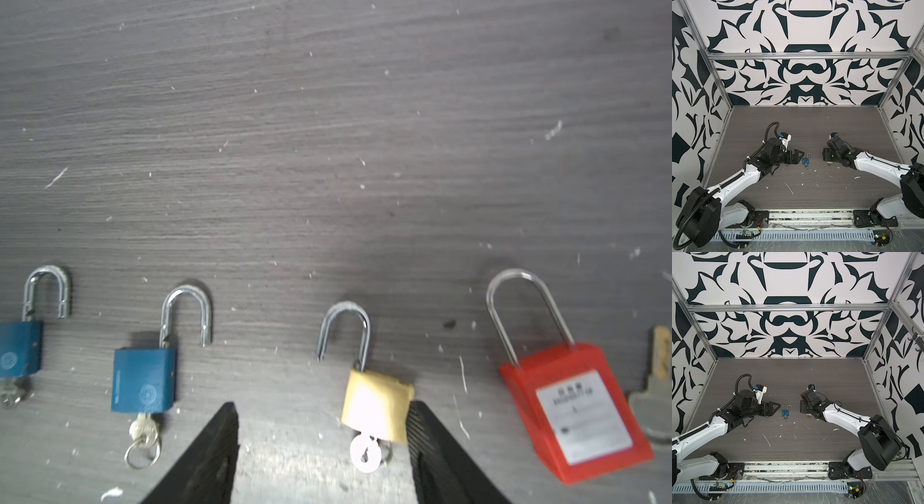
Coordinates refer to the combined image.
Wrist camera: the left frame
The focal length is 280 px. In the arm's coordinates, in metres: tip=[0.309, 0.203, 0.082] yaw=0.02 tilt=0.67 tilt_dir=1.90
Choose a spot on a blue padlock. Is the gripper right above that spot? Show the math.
Blue padlock: pixel (11, 348)
Going straight down, the gripper lands at: (348, 372)
Offset right in the image ≈ -0.229 m
Offset up in the image ≈ 0.010 m
Image right, in the arm's axes = (cos(yaw), sin(yaw)) = (cos(0.02), sin(0.02)) = (1.000, 0.020)
Image up, in the arm's axes = (-sin(yaw), cos(yaw)) = (-0.020, 1.000)
Move = offset right × image right + offset up × image up = -0.229 × (1.000, 0.020) + 0.010 × (-0.020, 1.000) = (-0.229, 0.005) m
New position = tip + move = (0.309, 0.203) + (-0.229, 0.005) = (0.080, 0.208) m
Distance to move = √((-0.229)² + 0.005²) = 0.229 m
Lined up (within 0.02 m)? 0.229 ≥ 0.02, so no
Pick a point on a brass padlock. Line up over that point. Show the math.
Brass padlock: pixel (375, 406)
Going straight down, the gripper lands at: (348, 372)
Offset right in the image ≈ 0.014 m
Offset up in the image ≈ -0.014 m
Image right, in the arm's axes = (cos(yaw), sin(yaw)) = (cos(0.02), sin(0.02)) = (1.000, 0.020)
Image up, in the arm's axes = (-sin(yaw), cos(yaw)) = (-0.020, 1.000)
Move = offset right × image right + offset up × image up = 0.014 × (1.000, 0.020) + (-0.014) × (-0.020, 1.000) = (0.014, -0.014) m
New position = tip + move = (0.309, 0.203) + (0.014, -0.014) = (0.323, 0.189) m
Distance to move = √(0.014² + (-0.014)²) = 0.01980 m
Lined up before the move (within 0.02 m)? 0.01980 < 0.02, so yes
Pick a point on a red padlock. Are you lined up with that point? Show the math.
Red padlock: pixel (571, 410)
Going straight down, the gripper lands at: (348, 372)
Offset right in the image ≈ 0.101 m
Offset up in the image ≈ -0.009 m
Image right, in the arm's axes = (cos(yaw), sin(yaw)) = (cos(0.02), sin(0.02)) = (1.000, 0.020)
Image up, in the arm's axes = (-sin(yaw), cos(yaw)) = (-0.020, 1.000)
Move = offset right × image right + offset up × image up = 0.101 × (1.000, 0.020) + (-0.009) × (-0.020, 1.000) = (0.101, -0.007) m
New position = tip + move = (0.309, 0.203) + (0.101, -0.007) = (0.410, 0.196) m
Distance to move = √(0.101² + (-0.007)²) = 0.101 m
Lined up (within 0.02 m)? 0.101 ≥ 0.02, so no
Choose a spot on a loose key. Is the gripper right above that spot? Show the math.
Loose key: pixel (659, 406)
Going straight down, the gripper lands at: (348, 372)
Offset right in the image ≈ 0.147 m
Offset up in the image ≈ -0.011 m
Image right, in the arm's axes = (cos(yaw), sin(yaw)) = (cos(0.02), sin(0.02)) = (1.000, 0.020)
Image up, in the arm's axes = (-sin(yaw), cos(yaw)) = (-0.020, 1.000)
Move = offset right × image right + offset up × image up = 0.147 × (1.000, 0.020) + (-0.011) × (-0.020, 1.000) = (0.147, -0.008) m
New position = tip + move = (0.309, 0.203) + (0.147, -0.008) = (0.456, 0.195) m
Distance to move = √(0.147² + (-0.008)²) = 0.147 m
Lined up (within 0.02 m)? 0.147 ≥ 0.02, so no
